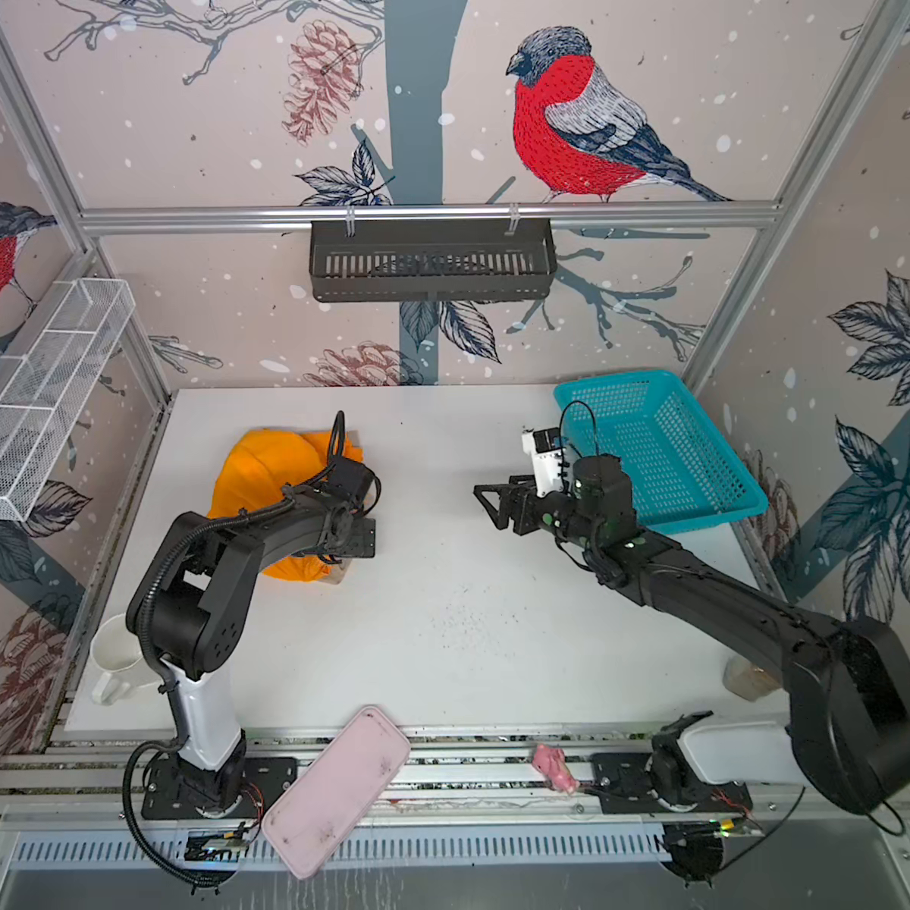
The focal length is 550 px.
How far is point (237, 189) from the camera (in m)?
0.925
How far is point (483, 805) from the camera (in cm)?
73.4
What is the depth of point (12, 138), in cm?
81.4
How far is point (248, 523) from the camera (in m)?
0.558
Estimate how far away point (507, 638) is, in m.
0.885
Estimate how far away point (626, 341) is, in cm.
117.8
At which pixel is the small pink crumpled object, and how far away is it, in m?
(553, 762), 0.729 m
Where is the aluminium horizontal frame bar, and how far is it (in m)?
(95, 218), 0.938 m
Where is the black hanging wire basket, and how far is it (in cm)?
(513, 257), 95.2 cm
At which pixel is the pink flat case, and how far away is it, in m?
(311, 825), 0.685 m
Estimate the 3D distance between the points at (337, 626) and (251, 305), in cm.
63.8
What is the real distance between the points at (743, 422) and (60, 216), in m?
1.298
